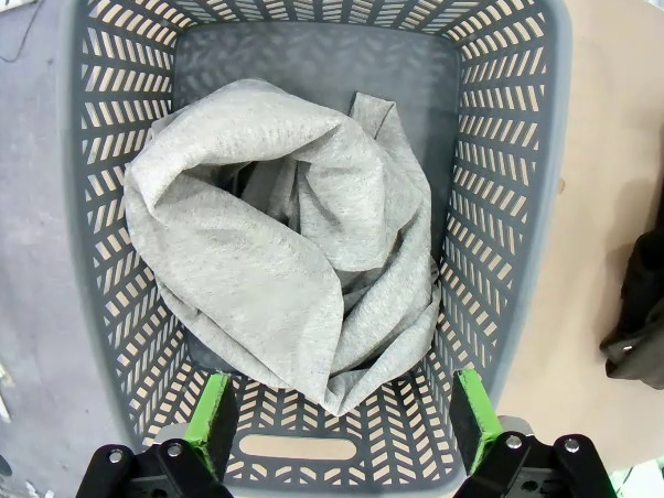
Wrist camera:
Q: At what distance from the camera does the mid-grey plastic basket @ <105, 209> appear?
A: 184 mm
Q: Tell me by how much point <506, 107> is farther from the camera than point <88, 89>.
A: 34 mm
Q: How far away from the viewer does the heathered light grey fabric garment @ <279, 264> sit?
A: 215 mm
